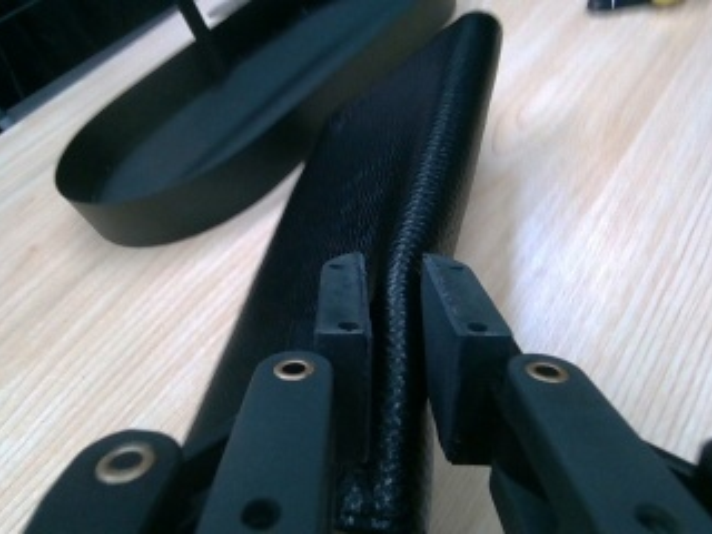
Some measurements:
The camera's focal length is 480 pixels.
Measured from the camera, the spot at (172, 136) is 0.32 m away.
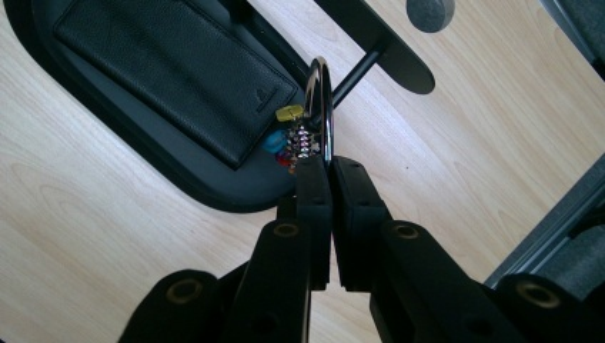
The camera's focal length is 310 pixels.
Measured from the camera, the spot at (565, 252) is 1.08 m away.
